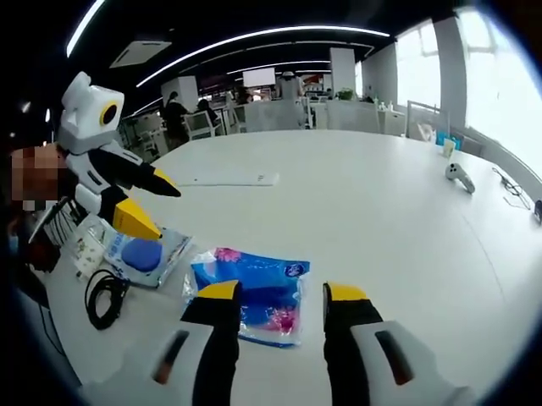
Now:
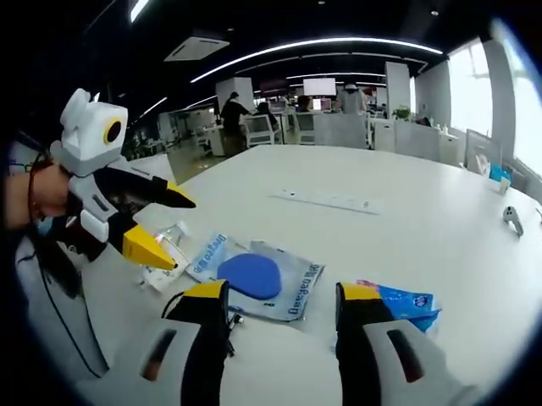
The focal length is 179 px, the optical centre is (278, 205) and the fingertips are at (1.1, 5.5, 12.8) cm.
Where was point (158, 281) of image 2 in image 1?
[84, 267]
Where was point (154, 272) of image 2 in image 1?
[80, 259]
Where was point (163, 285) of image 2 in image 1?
[88, 269]
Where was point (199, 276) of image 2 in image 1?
[111, 259]
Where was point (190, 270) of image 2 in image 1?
[106, 255]
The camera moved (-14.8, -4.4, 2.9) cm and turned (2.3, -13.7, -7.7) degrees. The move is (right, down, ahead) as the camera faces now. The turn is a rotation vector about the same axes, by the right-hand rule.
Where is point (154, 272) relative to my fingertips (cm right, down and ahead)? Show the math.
In image 1: (80, 259)
Lens distortion: too large to triangulate
Estimated depth ≈ 22.4 cm
Right of the camera ≈ -20.0 cm
Down from the camera ≈ 10.8 cm
From the fingertips = (right, down, depth) − fingertips = (-20.0, 10.8, 22.4) − (1.1, 5.5, 12.8) = (-21.1, 5.3, 9.6) cm
Would closing now pinch that exact spot? no
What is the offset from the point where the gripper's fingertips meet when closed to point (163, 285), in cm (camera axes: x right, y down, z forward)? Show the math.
In image 1: (88, 269)
Lens distortion: significant, but it mostly cancels in the depth
Corrected for the turn = (88, 269) rotated by (-2.3, 13.7, 7.7) degrees = (155, 245)
Disparity in y = 245 − 285 = -40 px
Pixels from centre = 245 − 205 = 40 px
Depth = (focal length × move down − pixels from centre × move ahead) / disparity = (179 × (-4.4) − 40 × 2.9) / (-40) = (-787.6 − 116) / (-40) = -903.6 / (-40) = 22.6 cm
Right of the camera ≈ -18.6 cm
Down from the camera ≈ 12.9 cm
From the fingertips = (right, down, depth) − fingertips = (-18.6, 12.9, 22.6) − (1.1, 5.5, 12.8) = (-19.7, 7.4, 9.8) cm
Would closing now pinch that exact spot? no
